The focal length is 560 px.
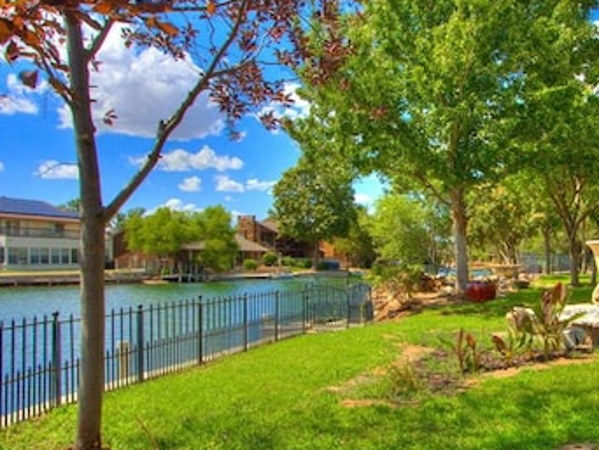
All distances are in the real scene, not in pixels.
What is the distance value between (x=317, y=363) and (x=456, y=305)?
687cm

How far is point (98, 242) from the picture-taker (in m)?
4.04

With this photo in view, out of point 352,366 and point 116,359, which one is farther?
point 116,359

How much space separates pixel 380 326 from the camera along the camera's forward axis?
1099 centimetres

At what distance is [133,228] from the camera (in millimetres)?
52762

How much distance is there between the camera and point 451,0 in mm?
13108

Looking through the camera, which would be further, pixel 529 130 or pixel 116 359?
pixel 529 130

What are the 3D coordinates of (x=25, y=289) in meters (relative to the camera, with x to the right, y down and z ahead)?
(-17.00, 4.14, 37.92)

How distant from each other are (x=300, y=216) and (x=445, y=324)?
163ft

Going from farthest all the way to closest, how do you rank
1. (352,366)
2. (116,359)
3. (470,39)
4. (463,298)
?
(463,298)
(470,39)
(116,359)
(352,366)

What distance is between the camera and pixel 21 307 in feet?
88.8

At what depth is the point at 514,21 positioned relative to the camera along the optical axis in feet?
39.6

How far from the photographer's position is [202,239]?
5132cm

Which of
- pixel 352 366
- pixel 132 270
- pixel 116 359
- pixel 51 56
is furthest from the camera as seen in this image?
pixel 132 270

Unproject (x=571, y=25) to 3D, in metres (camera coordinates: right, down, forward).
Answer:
(6.69, -4.90, 13.18)

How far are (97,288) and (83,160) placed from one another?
2.83ft

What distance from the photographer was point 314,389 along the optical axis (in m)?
5.76

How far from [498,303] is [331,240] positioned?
163 feet

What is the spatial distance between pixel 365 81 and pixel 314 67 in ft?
26.6

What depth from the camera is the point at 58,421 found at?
233 inches

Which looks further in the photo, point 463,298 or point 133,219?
point 133,219

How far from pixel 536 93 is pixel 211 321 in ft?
27.5

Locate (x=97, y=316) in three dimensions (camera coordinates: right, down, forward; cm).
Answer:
(-133, 61, 395)
